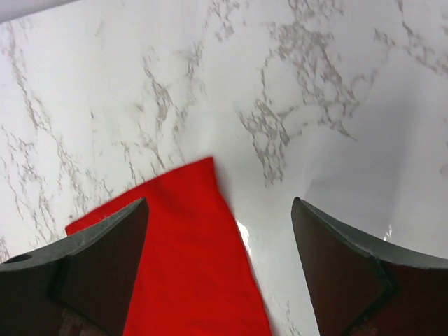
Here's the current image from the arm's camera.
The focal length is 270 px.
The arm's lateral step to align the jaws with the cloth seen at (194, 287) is 18mm to the left.
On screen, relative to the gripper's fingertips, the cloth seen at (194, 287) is lower.
